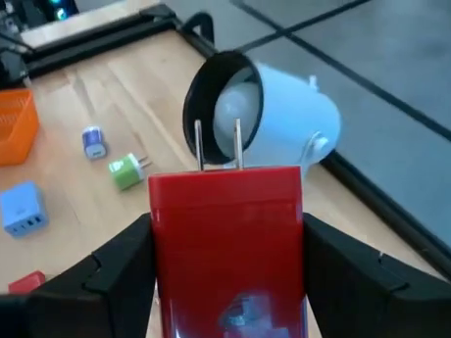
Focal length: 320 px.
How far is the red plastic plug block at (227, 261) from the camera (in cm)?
9.2
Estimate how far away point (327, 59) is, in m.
2.00
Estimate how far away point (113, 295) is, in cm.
6.2
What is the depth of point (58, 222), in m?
0.40
